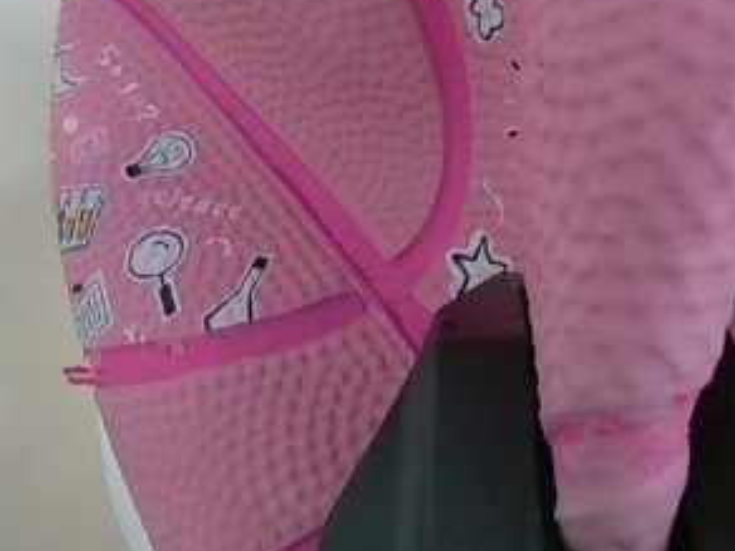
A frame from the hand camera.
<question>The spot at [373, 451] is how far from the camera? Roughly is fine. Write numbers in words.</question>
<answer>Sixty-eight millimetres</answer>
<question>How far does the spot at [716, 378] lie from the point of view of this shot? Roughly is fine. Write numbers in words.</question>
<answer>Seventy-one millimetres</answer>
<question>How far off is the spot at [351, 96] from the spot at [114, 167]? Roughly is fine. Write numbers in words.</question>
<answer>Thirty-three millimetres</answer>
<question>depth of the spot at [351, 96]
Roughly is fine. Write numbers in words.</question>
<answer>One hundred twenty-one millimetres</answer>
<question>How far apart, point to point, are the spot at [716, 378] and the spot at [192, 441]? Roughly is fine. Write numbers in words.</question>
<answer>Sixty-two millimetres</answer>
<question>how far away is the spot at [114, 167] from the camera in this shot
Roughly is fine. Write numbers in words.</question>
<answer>One hundred thirty-one millimetres</answer>
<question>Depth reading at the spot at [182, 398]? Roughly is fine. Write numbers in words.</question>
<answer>One hundred fifteen millimetres</answer>
